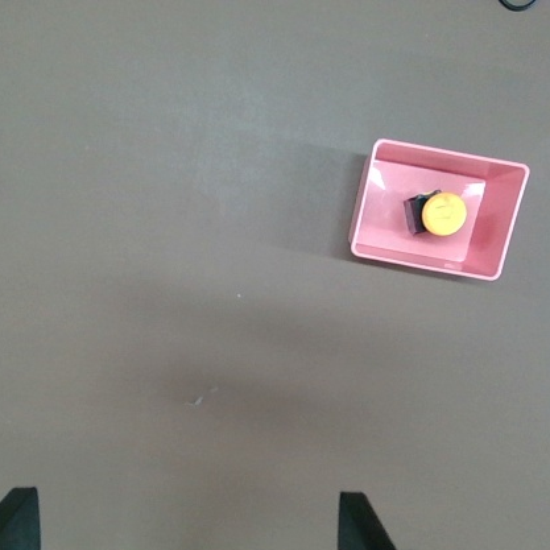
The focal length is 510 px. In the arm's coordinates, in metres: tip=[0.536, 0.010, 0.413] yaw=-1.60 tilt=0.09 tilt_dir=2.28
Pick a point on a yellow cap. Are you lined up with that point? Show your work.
Yellow cap: at (445, 211)
Spot straight below the gripper: (239, 305)
Gap right in the picture ~ 0.191 m
Gap up in the picture ~ 0.101 m
Picture right, in the arm's axes = (cos(yaw), sin(yaw)) = (cos(-1.60), sin(-1.60)) = (-0.029, -1.000)
Picture up, in the arm's axes = (-sin(yaw), cos(yaw)) = (1.000, -0.029)
Move = gap right * picture right + gap up * picture up = 0.191 * (-0.029, -1.000) + 0.101 * (1.000, -0.029) = (0.095, -0.194) m
New position = tip + move = (0.536, 0.010) + (0.095, -0.194) = (0.631, -0.184) m
Length of the move = sqrt(0.095**2 + (-0.194)**2) = 0.216 m
Lined up (within 0.02 m)? 0.216 >= 0.02, so no
